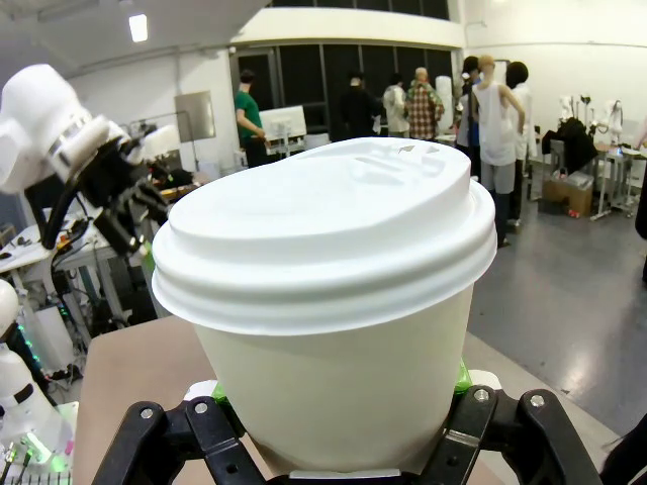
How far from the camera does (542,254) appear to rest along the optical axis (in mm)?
2902

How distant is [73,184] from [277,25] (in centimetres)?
635.9

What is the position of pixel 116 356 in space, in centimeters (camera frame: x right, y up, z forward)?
(-47.6, -24.3, 73.3)

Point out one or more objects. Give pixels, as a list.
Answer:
- cup [324, 292]

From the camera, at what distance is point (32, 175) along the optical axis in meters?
0.383

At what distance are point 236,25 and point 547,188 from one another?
471.5cm

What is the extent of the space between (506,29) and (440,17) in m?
1.514

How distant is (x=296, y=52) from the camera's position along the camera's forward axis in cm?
595.3

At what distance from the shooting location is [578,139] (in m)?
3.327

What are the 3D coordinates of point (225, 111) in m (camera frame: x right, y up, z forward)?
(-1.684, 2.403, 5.920)

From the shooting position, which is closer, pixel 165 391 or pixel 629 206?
pixel 165 391

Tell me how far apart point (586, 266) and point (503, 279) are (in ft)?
2.803

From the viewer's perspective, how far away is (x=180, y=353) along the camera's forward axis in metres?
0.736

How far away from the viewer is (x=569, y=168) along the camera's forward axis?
11.484ft

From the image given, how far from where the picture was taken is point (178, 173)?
229.1 centimetres

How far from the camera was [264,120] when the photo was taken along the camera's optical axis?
464.0 cm

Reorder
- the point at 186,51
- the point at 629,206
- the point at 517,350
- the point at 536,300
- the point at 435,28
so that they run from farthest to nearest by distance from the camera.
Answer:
the point at 435,28 > the point at 186,51 > the point at 629,206 > the point at 536,300 > the point at 517,350

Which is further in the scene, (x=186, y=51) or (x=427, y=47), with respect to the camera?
(x=427, y=47)
